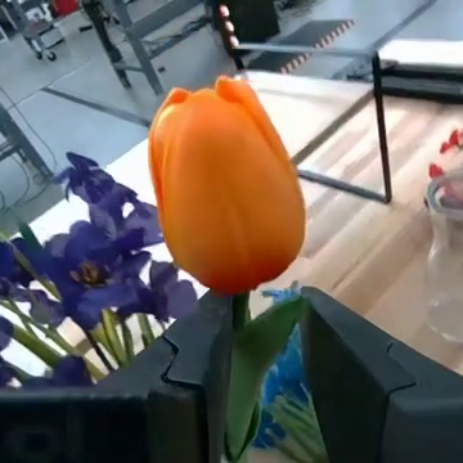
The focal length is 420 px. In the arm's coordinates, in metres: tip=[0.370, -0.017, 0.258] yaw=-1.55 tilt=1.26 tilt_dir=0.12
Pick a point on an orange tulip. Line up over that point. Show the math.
Orange tulip: pixel (228, 181)
Spot straight below the gripper: (271, 307)
Error right in the image ~ 0.001 m
Error up in the image ~ -0.005 m, ignoring height (the point only appears above the landing spot because of the viewpoint)
Image right, in the arm's axes = (cos(yaw), sin(yaw)) = (cos(-1.55), sin(-1.55)) = (0.021, -1.000)
Image up, in the arm's axes = (-sin(yaw), cos(yaw)) = (1.000, 0.021)
Move = error right * image right + error up * image up = 0.001 * (0.021, -1.000) + (-0.005) * (1.000, 0.021) = (-0.005, -0.001) m
Goal = tip + move = (0.370, -0.017) + (-0.005, -0.001) = (0.365, -0.018) m
Length of the move = sqrt((-0.005)**2 + (-0.001)**2) = 0.005 m
Lined up before the move (within 0.02 m)? 0.005 < 0.02, so yes
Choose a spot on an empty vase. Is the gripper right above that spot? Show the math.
Empty vase: pixel (461, 251)
Spot straight below the gripper: (271, 307)
Error right in the image ~ 0.114 m
Error up in the image ~ 0.152 m
Image right, in the arm's axes = (cos(yaw), sin(yaw)) = (cos(-1.55), sin(-1.55)) = (0.021, -1.000)
Image up, in the arm's axes = (-sin(yaw), cos(yaw)) = (1.000, 0.021)
Move = error right * image right + error up * image up = 0.114 * (0.021, -1.000) + 0.152 * (1.000, 0.021) = (0.154, -0.111) m
Goal = tip + move = (0.370, -0.017) + (0.154, -0.111) = (0.524, -0.128) m
Length of the move = sqrt(0.154**2 + (-0.111)**2) = 0.190 m
Lined up (within 0.02 m)? 0.190 >= 0.02, so no
